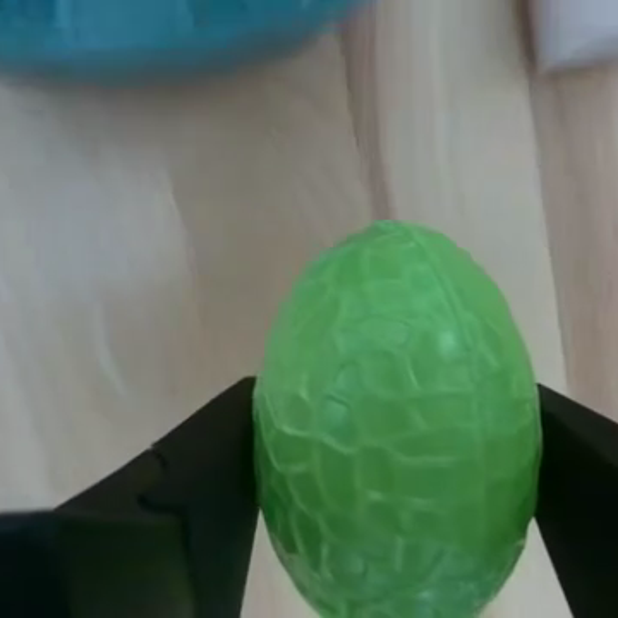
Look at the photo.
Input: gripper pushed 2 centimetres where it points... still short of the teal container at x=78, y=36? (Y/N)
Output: Y
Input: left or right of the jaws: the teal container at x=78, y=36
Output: Left
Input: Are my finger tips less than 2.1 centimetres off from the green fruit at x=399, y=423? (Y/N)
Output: N
